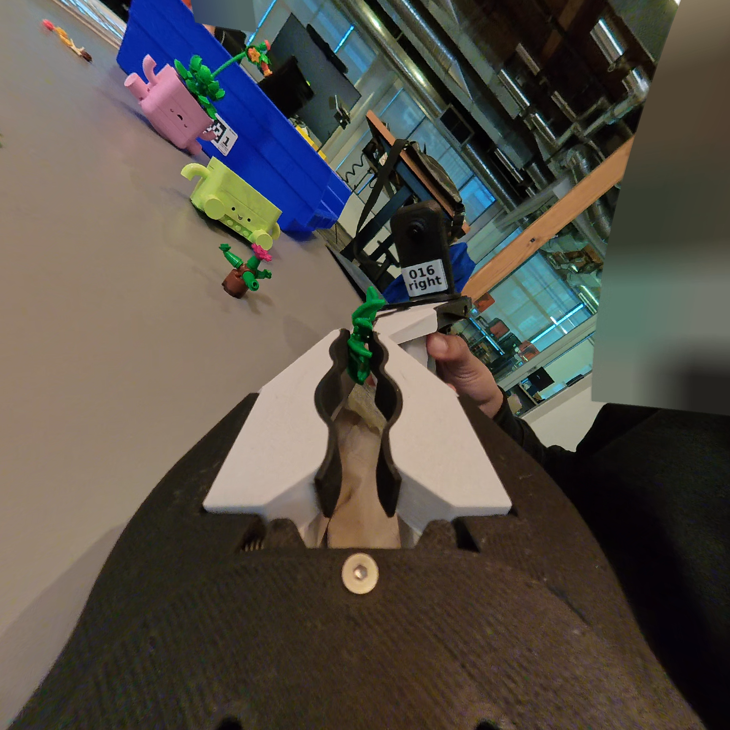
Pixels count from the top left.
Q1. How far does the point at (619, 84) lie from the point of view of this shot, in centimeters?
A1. 272.1 centimeters, roughly.

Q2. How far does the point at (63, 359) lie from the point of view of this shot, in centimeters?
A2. 10.4 centimeters, roughly.

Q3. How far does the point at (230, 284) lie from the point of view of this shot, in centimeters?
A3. 20.9 centimeters, roughly.

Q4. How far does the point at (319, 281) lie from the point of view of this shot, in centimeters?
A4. 40.2 centimeters, roughly.

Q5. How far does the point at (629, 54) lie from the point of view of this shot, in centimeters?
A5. 203.0 centimeters, roughly.

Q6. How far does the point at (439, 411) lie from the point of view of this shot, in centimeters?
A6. 8.8 centimeters, roughly.

